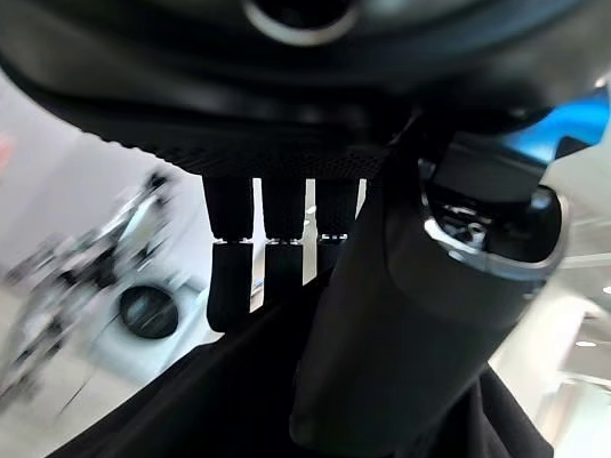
Input: Say whether point x=401, y=239 is located less than 10 centimetres from the camera that shot this. (yes/no)
Output: yes
Input: Find the distance between point x=536, y=165 and point x=376, y=322. Report lengths in centimeters.
Output: My estimate is 4 centimetres.
Input: What's the distance to point x=393, y=313 from the camera position (centimeters)?
Output: Roughly 7 centimetres from the viewpoint.
